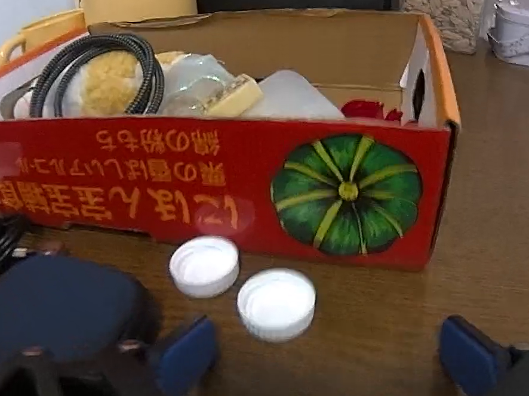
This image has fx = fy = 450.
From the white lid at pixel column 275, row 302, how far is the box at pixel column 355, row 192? around 5.2 cm
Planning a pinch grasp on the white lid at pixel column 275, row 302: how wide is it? around 3.0 cm
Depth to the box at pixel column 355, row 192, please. around 17.0 cm
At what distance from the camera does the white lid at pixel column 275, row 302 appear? around 16.7 cm
